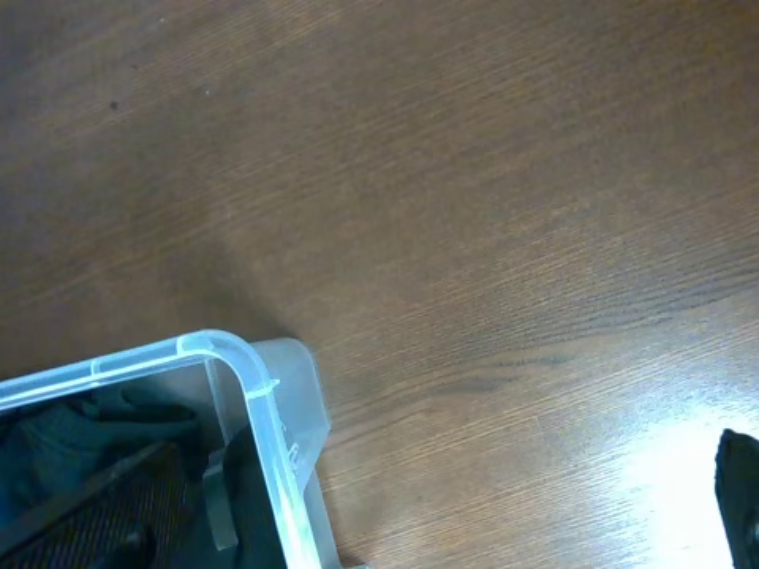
| the container at x=255, y=378 depth value (centimetres) | 23.6 |
| sideways offset of the dark garment at x=19, y=460 from fingertips (centimetres) | 26.5 to the left |
| the container at x=255, y=378 left/right of gripper | left |
| jaw tips to the dark garment at x=19, y=460 forward along the gripper's axis (centimetres) | 17.7 |
